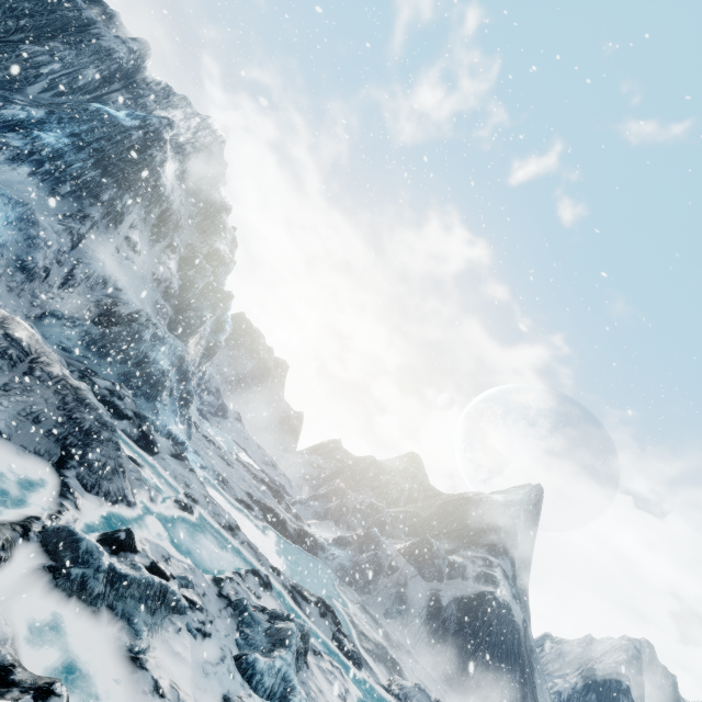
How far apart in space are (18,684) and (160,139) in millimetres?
40351

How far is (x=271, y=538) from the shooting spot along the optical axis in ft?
88.5

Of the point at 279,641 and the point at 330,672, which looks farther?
the point at 330,672

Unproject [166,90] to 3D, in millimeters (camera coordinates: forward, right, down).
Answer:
(43375, -22840, -32192)

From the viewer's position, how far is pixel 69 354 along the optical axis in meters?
21.4

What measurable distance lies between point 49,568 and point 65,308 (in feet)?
70.9

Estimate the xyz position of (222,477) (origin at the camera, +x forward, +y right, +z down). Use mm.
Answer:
(27531, -10109, 9937)

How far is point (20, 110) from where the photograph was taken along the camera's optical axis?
86.9 feet

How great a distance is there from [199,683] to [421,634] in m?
36.3

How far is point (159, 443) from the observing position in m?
20.2

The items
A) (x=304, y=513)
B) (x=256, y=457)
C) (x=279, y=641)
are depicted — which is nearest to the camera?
(x=279, y=641)

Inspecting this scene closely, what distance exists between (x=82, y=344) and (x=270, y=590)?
18913 millimetres

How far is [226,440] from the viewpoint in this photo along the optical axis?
199ft

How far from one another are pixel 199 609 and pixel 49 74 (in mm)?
46481

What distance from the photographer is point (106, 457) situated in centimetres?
1198

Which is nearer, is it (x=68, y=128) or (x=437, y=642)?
(x=68, y=128)

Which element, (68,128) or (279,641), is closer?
(279,641)

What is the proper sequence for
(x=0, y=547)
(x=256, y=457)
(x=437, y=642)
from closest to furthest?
(x=0, y=547) → (x=437, y=642) → (x=256, y=457)

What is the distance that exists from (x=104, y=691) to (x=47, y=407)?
28.4ft

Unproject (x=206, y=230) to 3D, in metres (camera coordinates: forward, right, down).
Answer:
(49.00, -20.14, -16.77)

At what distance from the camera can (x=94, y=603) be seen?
732 centimetres

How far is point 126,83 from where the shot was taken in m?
40.1

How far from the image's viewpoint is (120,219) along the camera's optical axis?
3225 centimetres
